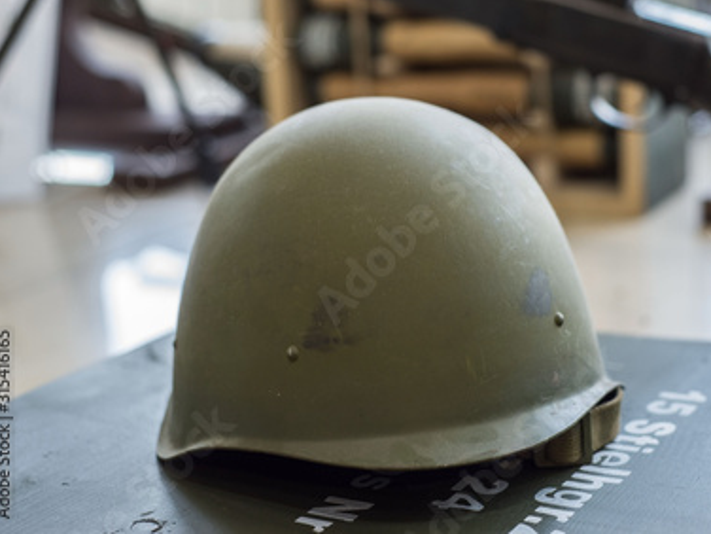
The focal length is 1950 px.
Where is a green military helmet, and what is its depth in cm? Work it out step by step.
Pixel: (384, 303)
Opposite edges: (188, 269), (596, 345)
Size in pixels = sqrt((596 - 188)^2 + (345 - 269)^2) = 415 px
Physical size: about 25.0 cm
Depth = focal length * physical size / size in pixels = 1950 * 25.0 / 415 = 117.5 cm
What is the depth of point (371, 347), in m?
1.15
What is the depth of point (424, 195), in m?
1.18
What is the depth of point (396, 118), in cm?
122.0
